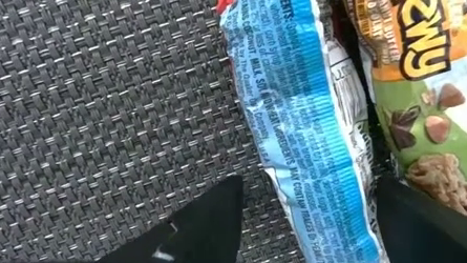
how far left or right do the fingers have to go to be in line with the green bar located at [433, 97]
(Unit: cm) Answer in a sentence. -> The horizontal offset in the image from the tool tip to the green bar located at [433, 97] is 3.0 cm to the right.
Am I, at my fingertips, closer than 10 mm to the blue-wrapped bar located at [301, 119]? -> No.
